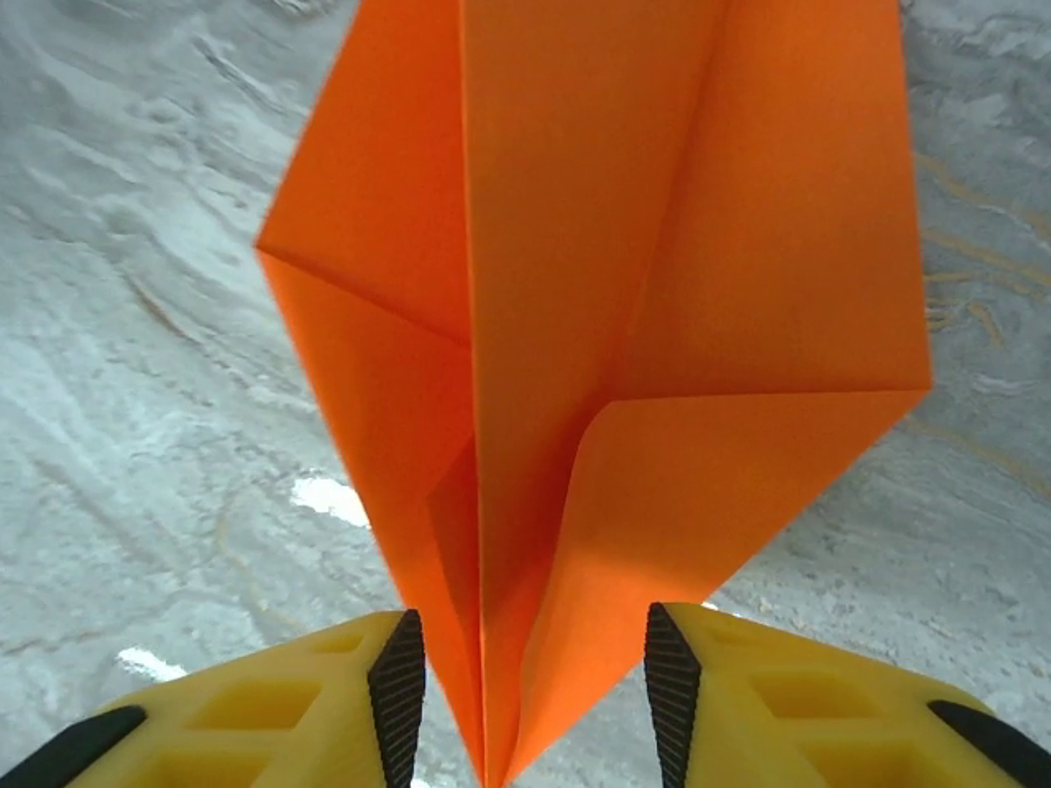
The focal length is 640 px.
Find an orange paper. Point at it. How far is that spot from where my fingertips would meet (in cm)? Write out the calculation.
Where the fingertips would meet: pixel (534, 637), depth: about 9.3 cm
Orange paper: pixel (588, 247), depth: about 9.7 cm
Ahead = object depth - fingertip depth = 9.7 - 9.3 = 0.4 cm
Right of the fingertips: about 0.8 cm
Down from the fingertips: about -5.8 cm
Straight-line distance = sqrt(ahead^2 + right^2 + down^2) = sqrt(0.4^2 + 0.8^2 + (-5.8)^2) = 5.9 cm
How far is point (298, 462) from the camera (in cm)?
14.7
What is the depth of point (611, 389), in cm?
11.2
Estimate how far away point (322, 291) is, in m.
0.098
